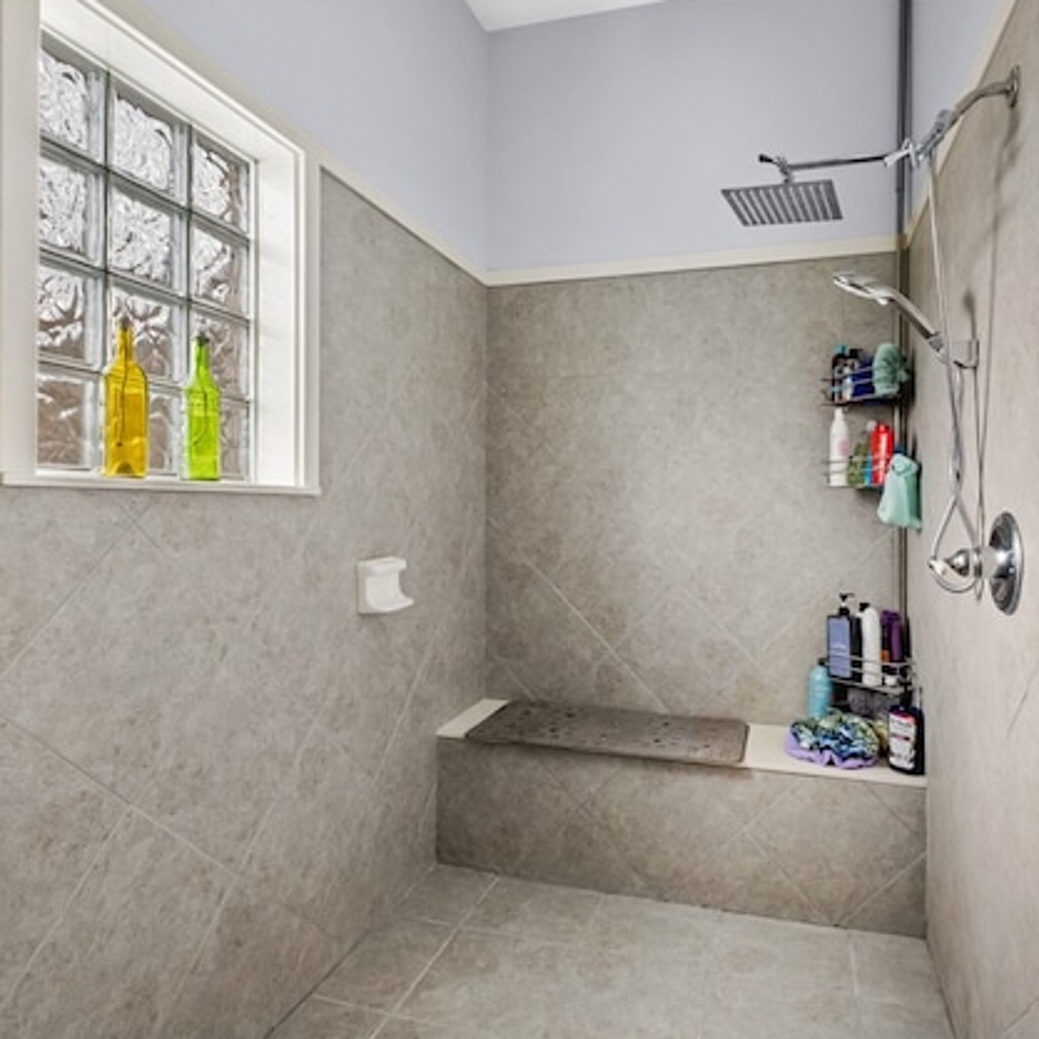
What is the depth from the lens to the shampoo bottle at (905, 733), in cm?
183.1
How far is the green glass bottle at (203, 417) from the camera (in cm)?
133.3
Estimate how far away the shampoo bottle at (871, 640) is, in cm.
206.6
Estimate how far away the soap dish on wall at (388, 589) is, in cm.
178.0
